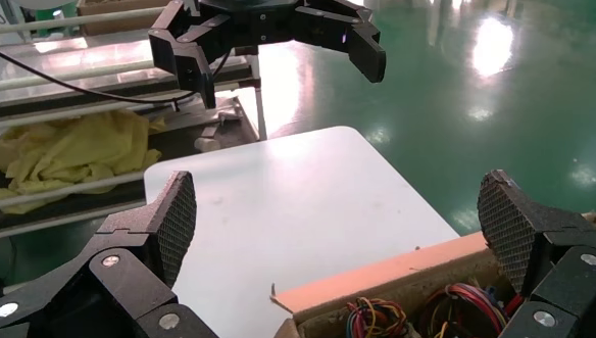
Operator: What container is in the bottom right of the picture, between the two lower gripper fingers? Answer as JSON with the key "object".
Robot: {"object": "cardboard box"}
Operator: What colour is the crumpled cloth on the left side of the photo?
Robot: The crumpled cloth is yellow.
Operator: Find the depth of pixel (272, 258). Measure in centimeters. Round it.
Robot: In camera coordinates, pixel (272, 258) has a depth of 78 cm.
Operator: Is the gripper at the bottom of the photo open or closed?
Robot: The gripper is open.
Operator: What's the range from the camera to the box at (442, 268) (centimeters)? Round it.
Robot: The camera depth at the box at (442, 268) is 47 cm.
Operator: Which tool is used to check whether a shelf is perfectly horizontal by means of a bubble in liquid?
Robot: A spirit level is used to check that a shelf is horizontal.
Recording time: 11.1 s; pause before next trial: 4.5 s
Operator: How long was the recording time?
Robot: 11.1 s
